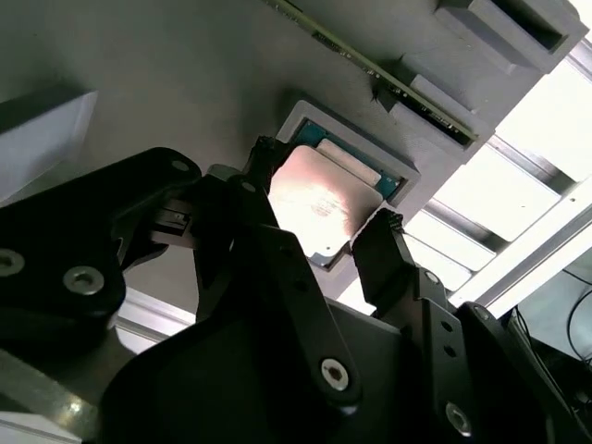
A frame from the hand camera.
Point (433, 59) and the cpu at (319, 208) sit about 7.0 centimeters from each other.
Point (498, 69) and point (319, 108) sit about 6.8 centimeters from each other.
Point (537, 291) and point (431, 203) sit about 121.9 centimeters from each other.
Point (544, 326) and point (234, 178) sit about 146.5 centimeters from each other.
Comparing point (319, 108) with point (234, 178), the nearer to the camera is point (234, 178).
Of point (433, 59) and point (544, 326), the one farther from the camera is point (544, 326).
